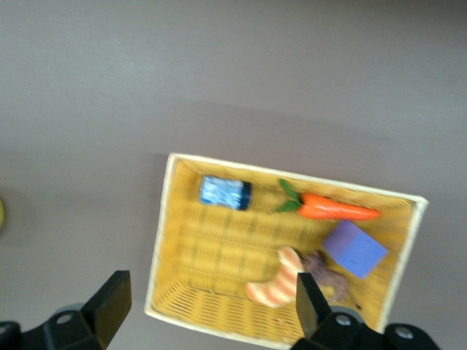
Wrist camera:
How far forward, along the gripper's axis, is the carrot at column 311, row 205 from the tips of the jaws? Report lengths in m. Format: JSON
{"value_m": 0.281}
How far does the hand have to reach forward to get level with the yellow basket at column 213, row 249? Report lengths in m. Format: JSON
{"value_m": 0.329}
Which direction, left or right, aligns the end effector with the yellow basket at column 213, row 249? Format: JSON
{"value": "left"}
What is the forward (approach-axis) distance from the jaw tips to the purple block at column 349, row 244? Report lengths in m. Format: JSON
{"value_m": 0.256}
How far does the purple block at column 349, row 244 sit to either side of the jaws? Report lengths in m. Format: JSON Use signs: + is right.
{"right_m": 0.187}
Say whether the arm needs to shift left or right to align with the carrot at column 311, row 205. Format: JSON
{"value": "right"}
